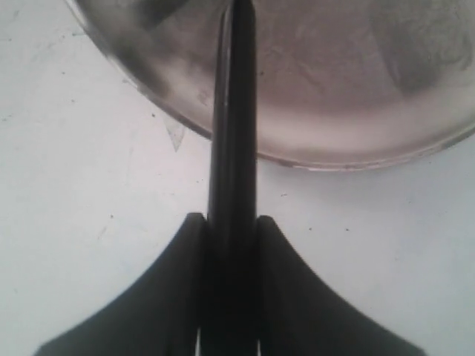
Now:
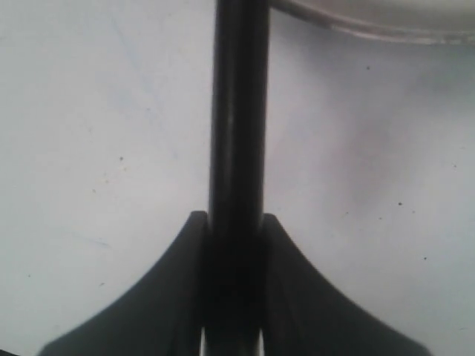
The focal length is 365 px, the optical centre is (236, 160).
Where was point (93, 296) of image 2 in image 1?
out of view
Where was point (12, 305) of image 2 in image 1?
out of view
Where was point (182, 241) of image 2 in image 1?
on the gripper
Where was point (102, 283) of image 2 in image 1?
out of view
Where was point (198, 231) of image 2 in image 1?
on the gripper
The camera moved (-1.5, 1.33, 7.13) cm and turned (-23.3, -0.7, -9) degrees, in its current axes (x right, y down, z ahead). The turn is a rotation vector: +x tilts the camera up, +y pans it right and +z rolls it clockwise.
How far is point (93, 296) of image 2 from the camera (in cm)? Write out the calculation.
In image 1: out of view, so can't triangulate
Estimated depth ≈ 17.5 cm
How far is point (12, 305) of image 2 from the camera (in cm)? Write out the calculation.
In image 1: out of view, so can't triangulate
Estimated depth ≈ 17.6 cm
